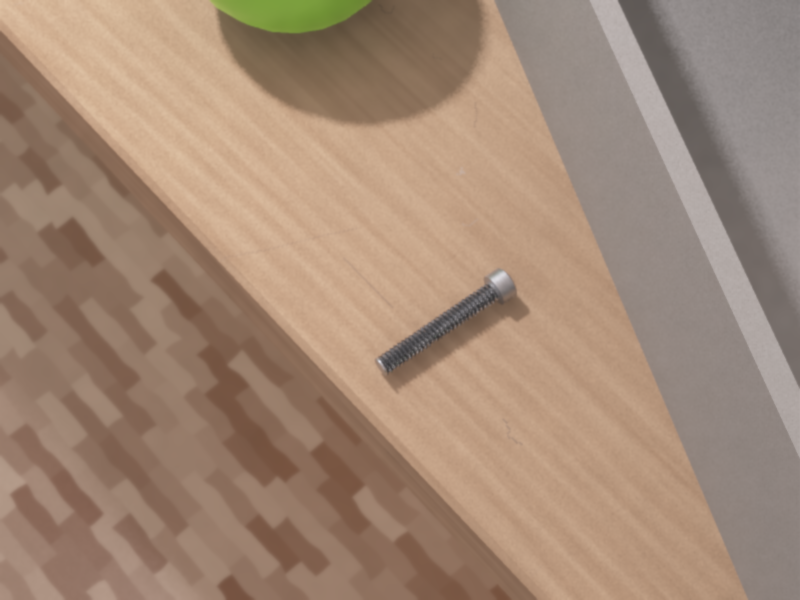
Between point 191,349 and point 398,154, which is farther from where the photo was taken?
point 191,349

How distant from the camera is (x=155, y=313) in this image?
1.149 m

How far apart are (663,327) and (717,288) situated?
48 mm

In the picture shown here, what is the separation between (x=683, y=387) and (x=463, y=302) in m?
0.065

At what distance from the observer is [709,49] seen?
0.413 m

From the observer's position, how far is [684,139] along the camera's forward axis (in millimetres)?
400

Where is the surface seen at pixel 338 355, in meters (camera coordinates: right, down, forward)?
(-0.017, 0.015, 0.377)

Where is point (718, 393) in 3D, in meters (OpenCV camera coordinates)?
(0.075, 0.022, 0.325)

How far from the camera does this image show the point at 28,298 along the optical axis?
1.155 metres

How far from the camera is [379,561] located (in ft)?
3.484

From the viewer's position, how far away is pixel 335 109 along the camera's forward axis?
409mm

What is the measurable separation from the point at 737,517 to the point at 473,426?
0.240 feet

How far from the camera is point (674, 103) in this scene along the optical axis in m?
0.405

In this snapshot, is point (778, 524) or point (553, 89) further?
point (553, 89)

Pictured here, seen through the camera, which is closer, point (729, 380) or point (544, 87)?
point (729, 380)

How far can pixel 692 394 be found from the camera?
0.345m

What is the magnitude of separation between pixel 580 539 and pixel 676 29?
0.161 m
